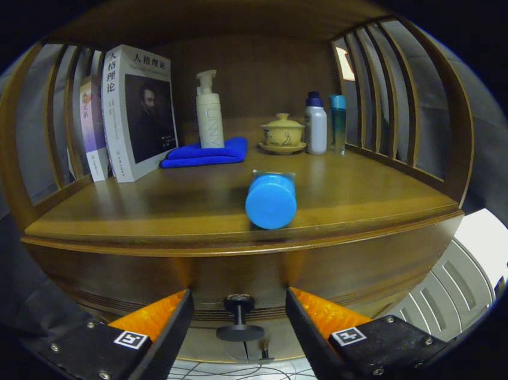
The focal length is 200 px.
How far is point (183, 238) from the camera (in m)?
0.123
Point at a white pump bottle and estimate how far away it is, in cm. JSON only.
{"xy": [209, 111], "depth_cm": 29.6}
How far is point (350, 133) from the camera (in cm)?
36.6
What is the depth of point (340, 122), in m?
0.310
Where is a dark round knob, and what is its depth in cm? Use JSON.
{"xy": [239, 317], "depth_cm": 11.8}
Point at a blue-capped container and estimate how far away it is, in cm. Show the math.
Pixel: (271, 200)
Opposite edges: (246, 198), (296, 203)
Size in pixels = sqrt((296 - 246)**2 + (203 - 198)**2) = 50 px
Actual size ~ 2.9 cm
Depth = focal length * actual size / size in pixels = 200 * 2.9 / 50 = 11.6 cm
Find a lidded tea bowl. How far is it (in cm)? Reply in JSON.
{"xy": [283, 133], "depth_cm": 29.9}
